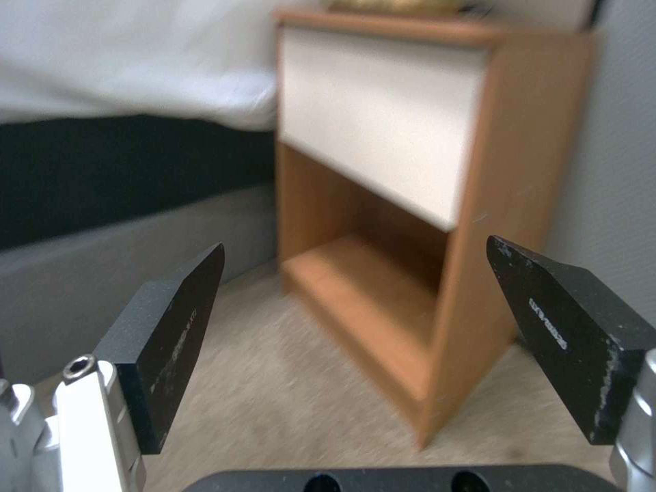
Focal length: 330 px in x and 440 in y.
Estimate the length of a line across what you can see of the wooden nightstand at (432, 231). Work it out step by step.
True span ≈ 50.7 cm
Opposite edges: (278, 224), (545, 237)
Span in the image = √((545 - 278)² + (237 - 224)²) = 267 px
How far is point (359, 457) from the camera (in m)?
0.492
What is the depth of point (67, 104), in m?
0.460
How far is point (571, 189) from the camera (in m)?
0.570
